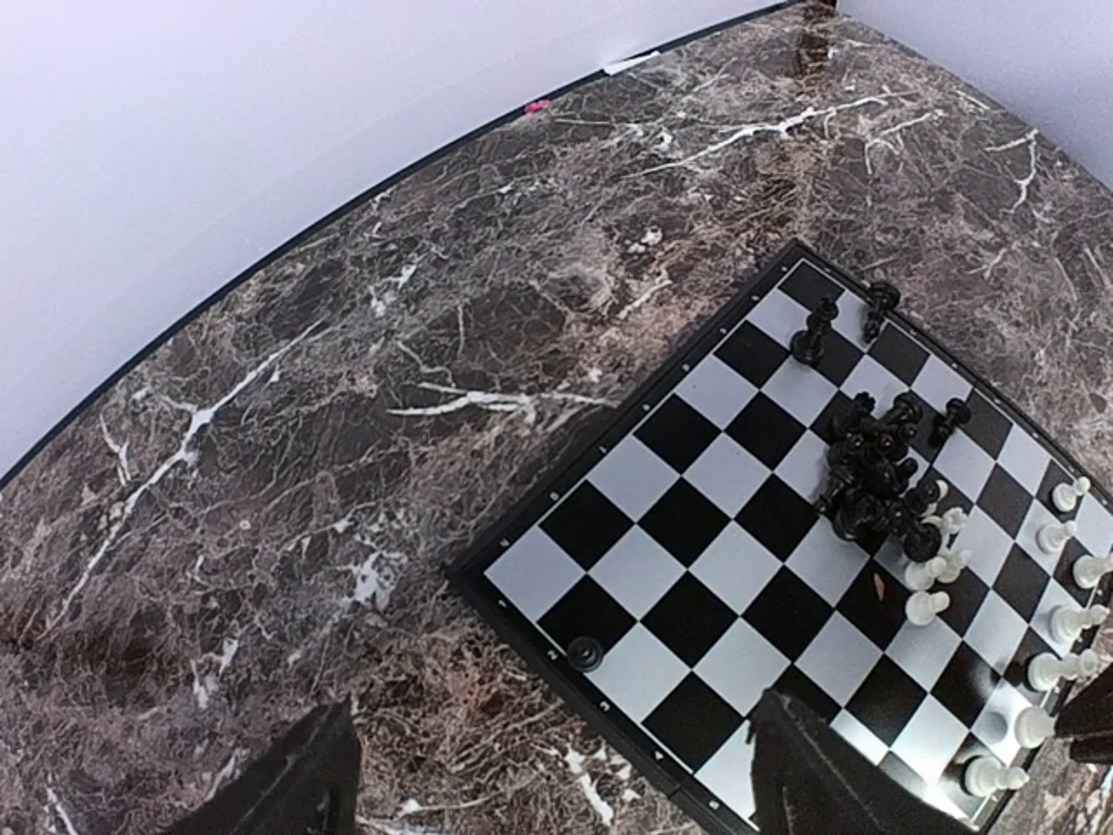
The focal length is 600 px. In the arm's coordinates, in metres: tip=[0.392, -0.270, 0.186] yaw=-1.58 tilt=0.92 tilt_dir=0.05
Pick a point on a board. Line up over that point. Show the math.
Board: pixel (679, 547)
Going straight down, the gripper lands at: (583, 726)
Gap right in the image ≈ 0.045 m
Gap up in the image ≈ 0.077 m
Image right, in the arm's axes = (cos(yaw), sin(yaw)) = (cos(-1.58), sin(-1.58)) = (-0.009, -1.000)
Image up, in the arm's axes = (-sin(yaw), cos(yaw)) = (1.000, -0.009)
Move = gap right · image right + gap up · image up = 0.045 · (-0.009, -1.000) + 0.077 · (1.000, -0.009) = (0.077, -0.046) m
Target = tip + move = (0.392, -0.270) + (0.077, -0.046) = (0.469, -0.316) m
Distance to move = √(0.077² + (-0.046)²) = 0.090 m
Lined up before moving (within 0.02 m)? 0.090 ≥ 0.02, so no
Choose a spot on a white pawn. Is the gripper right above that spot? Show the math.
White pawn: pixel (922, 607)
Going straight down, the gripper lands at: (583, 726)
Gap right in the image ≈ 0.161 m
Gap up in the image ≈ 0.034 m
Image right, in the arm's axes = (cos(yaw), sin(yaw)) = (cos(-1.58), sin(-1.58)) = (-0.009, -1.000)
Image up, in the arm's axes = (-sin(yaw), cos(yaw)) = (1.000, -0.009)
Move = gap right · image right + gap up · image up = 0.161 · (-0.009, -1.000) + 0.034 · (1.000, -0.009) = (0.033, -0.161) m
Target = tip + move = (0.392, -0.270) + (0.033, -0.161) = (0.425, -0.431) m
Distance to move = √(0.033² + (-0.161)²) = 0.164 m
Lined up (within 0.02 m)? 0.164 ≥ 0.02, so no
